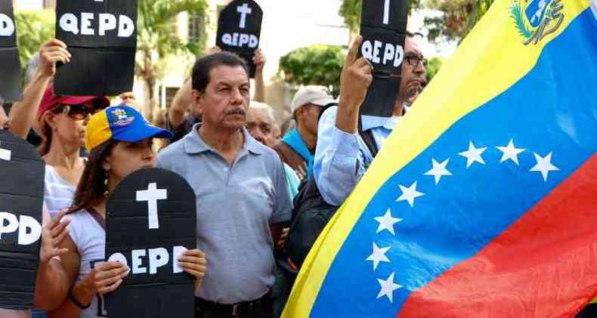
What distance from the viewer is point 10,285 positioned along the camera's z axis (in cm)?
269

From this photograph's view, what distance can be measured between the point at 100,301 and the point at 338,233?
93 centimetres

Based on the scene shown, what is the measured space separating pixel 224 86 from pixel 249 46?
1915 millimetres

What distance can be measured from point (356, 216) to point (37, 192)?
1.10 metres

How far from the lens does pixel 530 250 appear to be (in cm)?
287

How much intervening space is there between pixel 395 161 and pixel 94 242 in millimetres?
1156

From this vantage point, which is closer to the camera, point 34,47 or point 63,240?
point 63,240

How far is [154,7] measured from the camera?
22312 mm

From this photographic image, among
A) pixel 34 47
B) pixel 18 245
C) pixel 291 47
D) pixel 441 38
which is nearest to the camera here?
pixel 18 245

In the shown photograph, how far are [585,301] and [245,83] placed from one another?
5.26 feet

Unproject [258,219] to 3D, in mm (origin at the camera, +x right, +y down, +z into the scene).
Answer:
(-160, 240, 3447)

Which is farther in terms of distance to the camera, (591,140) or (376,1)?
(376,1)

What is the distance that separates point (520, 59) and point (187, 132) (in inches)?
107

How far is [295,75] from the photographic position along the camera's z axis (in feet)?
122

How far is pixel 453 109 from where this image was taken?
3.12 meters

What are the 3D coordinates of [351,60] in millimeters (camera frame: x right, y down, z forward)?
(199, -375, 3293)

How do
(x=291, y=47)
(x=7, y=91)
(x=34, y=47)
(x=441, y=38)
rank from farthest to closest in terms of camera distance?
(x=291, y=47) > (x=34, y=47) > (x=441, y=38) > (x=7, y=91)

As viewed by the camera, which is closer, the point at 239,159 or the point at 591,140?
the point at 591,140

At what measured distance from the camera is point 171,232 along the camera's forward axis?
3.03 m

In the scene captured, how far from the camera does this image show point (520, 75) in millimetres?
3080

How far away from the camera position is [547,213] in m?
2.88

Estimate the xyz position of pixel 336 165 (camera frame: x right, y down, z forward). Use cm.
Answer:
(14, 3, 329)

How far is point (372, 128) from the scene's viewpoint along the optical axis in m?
3.61
